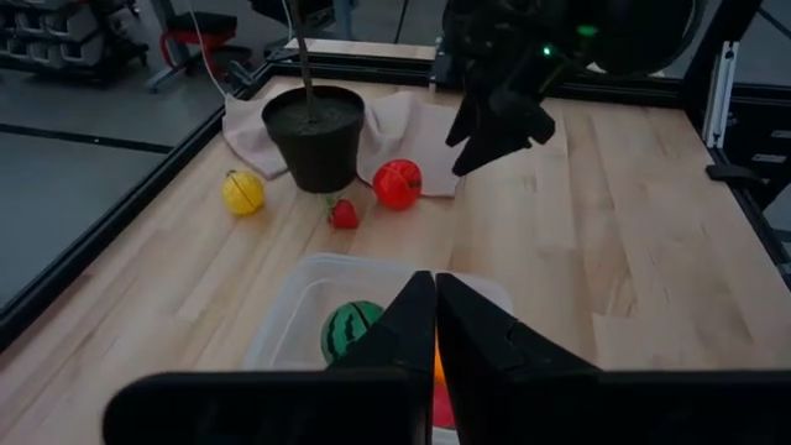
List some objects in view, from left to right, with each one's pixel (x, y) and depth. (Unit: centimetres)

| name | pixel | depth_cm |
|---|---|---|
| clear plastic container | [31, 24] | 235.8 |
| clear plastic container | [48, 55] | 242.2 |
| clear plastic container | [76, 24] | 233.2 |
| clear plastic container | [90, 52] | 242.3 |
| yellow lemon | [242, 192] | 46.5 |
| clear plastic container | [288, 335] | 30.6 |
| black plant pot | [320, 156] | 46.1 |
| red strawberry | [342, 214] | 45.7 |
| toy watermelon | [350, 322] | 31.3 |
| red toy fruit | [397, 184] | 46.1 |
| pink cloth | [399, 125] | 59.2 |

